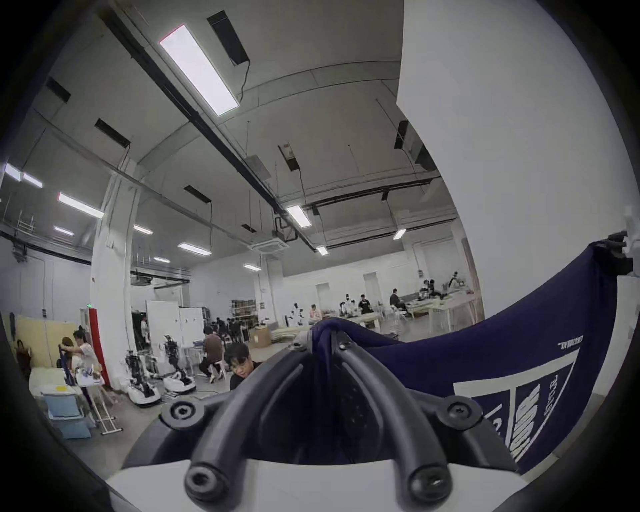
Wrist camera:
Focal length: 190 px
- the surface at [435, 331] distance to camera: 4.16 m
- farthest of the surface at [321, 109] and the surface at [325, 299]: the surface at [325, 299]
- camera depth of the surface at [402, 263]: 8.16 m
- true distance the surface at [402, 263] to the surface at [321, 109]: 7.04 m
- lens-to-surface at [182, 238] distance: 6.94 m
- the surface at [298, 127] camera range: 3.82 m
